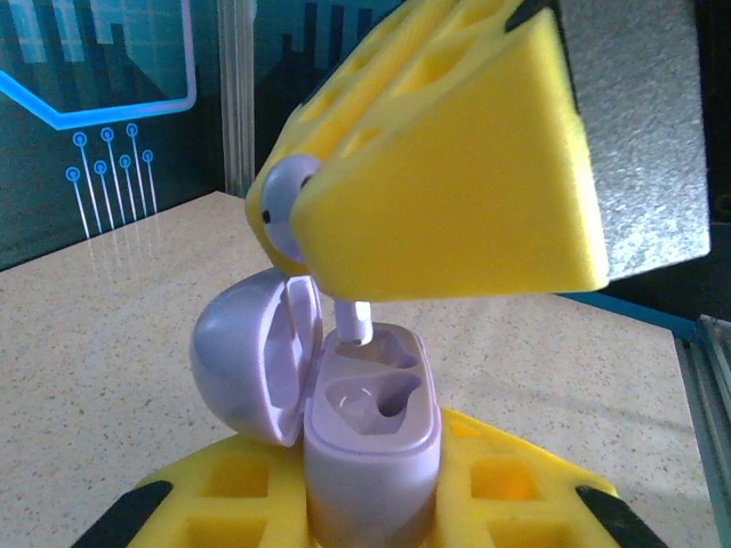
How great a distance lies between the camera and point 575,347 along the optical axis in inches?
18.96

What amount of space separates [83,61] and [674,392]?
73.6cm

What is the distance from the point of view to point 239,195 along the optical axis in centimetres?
79.1

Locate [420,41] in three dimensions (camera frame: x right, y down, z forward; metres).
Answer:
(0.010, -0.043, 0.082)

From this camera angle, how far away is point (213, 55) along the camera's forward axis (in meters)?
0.677

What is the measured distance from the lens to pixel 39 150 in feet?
1.631

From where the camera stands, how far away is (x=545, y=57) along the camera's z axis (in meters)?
0.046

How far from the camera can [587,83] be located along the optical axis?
5.0 cm

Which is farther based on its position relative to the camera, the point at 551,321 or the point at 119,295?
the point at 551,321

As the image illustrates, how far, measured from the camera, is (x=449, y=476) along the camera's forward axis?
0.062m

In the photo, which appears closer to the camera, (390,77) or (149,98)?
(390,77)

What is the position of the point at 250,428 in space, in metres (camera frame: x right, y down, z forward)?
(-0.016, 0.021, 0.061)

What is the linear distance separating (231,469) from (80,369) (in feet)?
1.277

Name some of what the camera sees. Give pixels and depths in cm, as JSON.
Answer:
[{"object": "pale purple charging case", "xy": [371, 451], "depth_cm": 5.7}]

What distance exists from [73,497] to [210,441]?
0.291ft

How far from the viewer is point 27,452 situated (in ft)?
1.011

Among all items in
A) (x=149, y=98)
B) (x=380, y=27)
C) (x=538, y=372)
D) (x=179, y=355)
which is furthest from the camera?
(x=149, y=98)

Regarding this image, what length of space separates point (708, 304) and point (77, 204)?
80.7 centimetres
